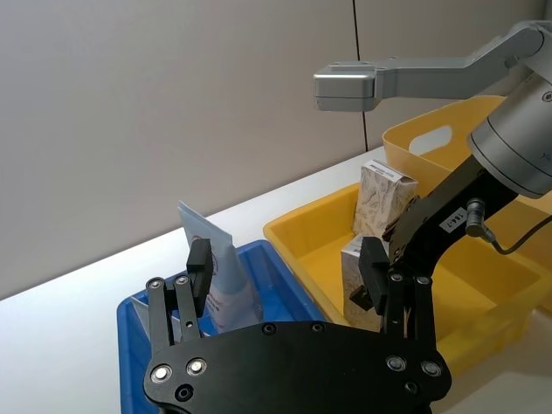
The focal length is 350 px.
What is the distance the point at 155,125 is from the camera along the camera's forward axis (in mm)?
527

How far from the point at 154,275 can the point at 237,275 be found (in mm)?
246

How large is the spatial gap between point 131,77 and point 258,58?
207mm

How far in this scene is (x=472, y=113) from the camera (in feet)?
1.753

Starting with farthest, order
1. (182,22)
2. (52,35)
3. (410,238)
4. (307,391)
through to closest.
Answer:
(182,22) → (52,35) → (410,238) → (307,391)

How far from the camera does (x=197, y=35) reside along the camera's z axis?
514mm

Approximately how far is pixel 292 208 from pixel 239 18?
31.5 centimetres

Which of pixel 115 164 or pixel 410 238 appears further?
pixel 115 164

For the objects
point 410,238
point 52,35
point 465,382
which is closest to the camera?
point 410,238

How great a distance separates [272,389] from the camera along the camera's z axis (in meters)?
0.096

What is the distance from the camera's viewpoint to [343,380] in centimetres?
9.8

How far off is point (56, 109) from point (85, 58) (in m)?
0.078

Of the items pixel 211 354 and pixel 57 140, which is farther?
pixel 57 140

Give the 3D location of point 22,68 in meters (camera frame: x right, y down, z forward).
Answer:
(-0.310, -0.169, 0.414)

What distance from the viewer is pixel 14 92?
419 mm

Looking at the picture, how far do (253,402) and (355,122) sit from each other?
2.232 ft

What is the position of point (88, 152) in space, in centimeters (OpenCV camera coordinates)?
(-26.8, -7.8, 48.7)

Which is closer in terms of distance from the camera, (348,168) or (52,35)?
(52,35)

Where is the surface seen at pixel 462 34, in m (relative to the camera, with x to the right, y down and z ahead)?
(0.412, -0.382, 0.756)

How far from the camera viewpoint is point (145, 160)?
534 mm

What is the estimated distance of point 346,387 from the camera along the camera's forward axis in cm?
9.6

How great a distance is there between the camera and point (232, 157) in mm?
616

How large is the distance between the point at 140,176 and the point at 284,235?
0.258m
